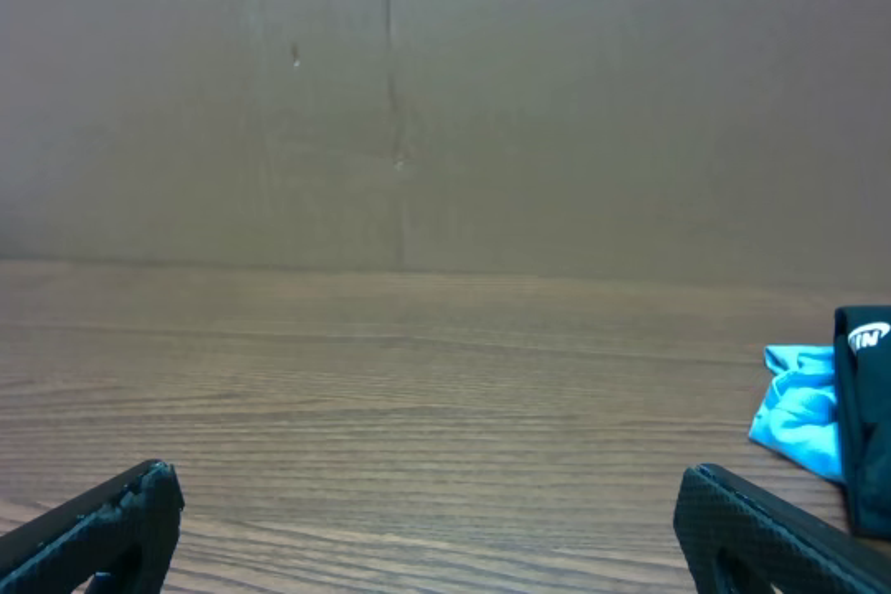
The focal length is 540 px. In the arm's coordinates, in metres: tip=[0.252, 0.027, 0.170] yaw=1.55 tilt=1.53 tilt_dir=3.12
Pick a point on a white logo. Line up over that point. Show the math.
White logo: at (867, 335)
Where the gripper would land: below the picture
Gap right in the picture: about 0.287 m
Gap up in the picture: about 0.236 m
Picture right, in the arm's axes = (cos(yaw), sin(yaw)) = (cos(1.55), sin(1.55)) = (0.021, 1.000)
Picture up, in the arm's axes = (-sin(yaw), cos(yaw)) = (-1.000, 0.021)
Move = gap right * picture right + gap up * picture up = 0.287 * (0.021, 1.000) + 0.236 * (-1.000, 0.021) = (-0.230, 0.292) m
Target = tip + move = (0.252, 0.027) + (-0.230, 0.292) = (0.022, 0.319) m
Distance to move = sqrt((-0.230)^2 + 0.292^2) = 0.372 m
Lined up to begin with (within 0.02 m)? 0.372 >= 0.02, so no
